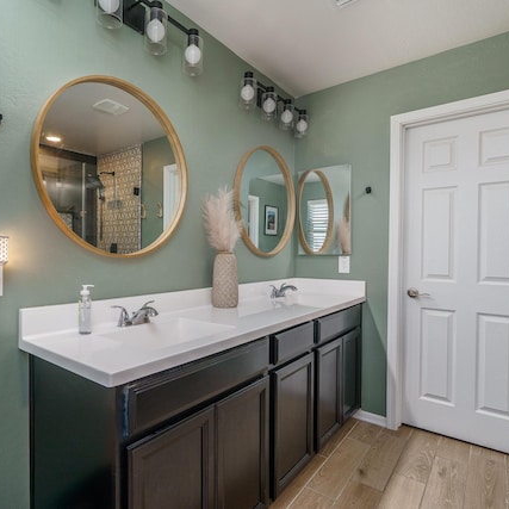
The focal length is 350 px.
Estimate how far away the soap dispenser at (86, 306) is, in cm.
138.3
